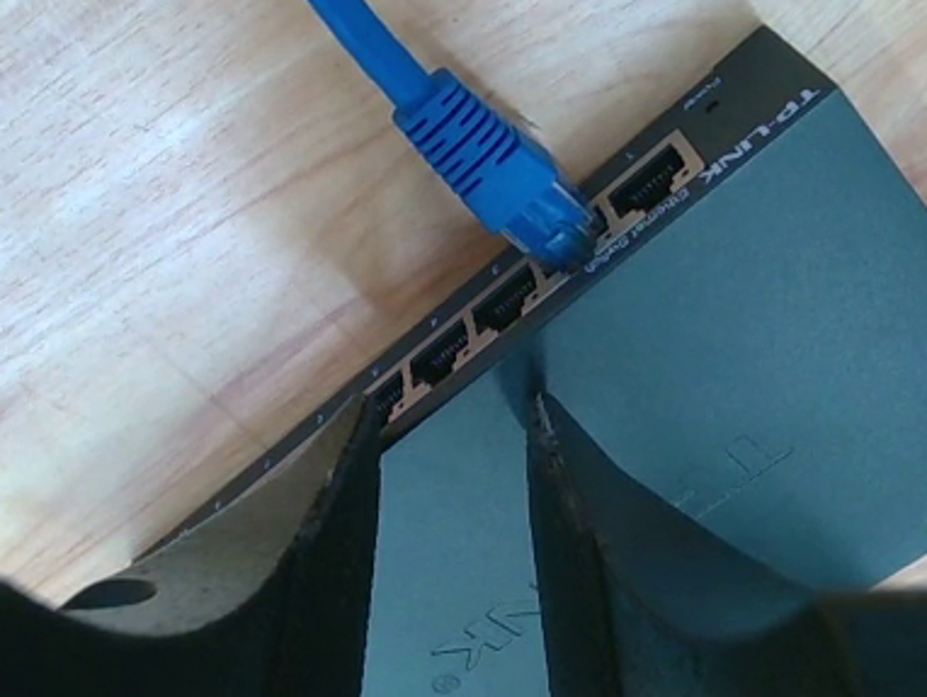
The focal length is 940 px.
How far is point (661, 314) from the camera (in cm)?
14.1
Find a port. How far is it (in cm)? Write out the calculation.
Pixel: (501, 309)
Endpoints: (477, 329), (535, 278)
Span in pixels = √((535 − 477)² + (329 − 278)²) = 77 px
True span ≈ 1.3 cm
Distance from the camera = focal length × true span ÷ span in pixels = 940 × 1.3 ÷ 77 = 15.9 cm
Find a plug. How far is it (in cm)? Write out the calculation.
Pixel: (501, 171)
Endpoints: (427, 94), (583, 260)
Span in pixels = √((583 − 427)² + (260 − 94)²) = 228 px
True span ≈ 3.4 cm
Distance from the camera = focal length × true span ÷ span in pixels = 940 × 3.4 ÷ 228 = 14.0 cm
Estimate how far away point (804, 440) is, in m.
0.160
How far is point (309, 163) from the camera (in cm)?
14.8
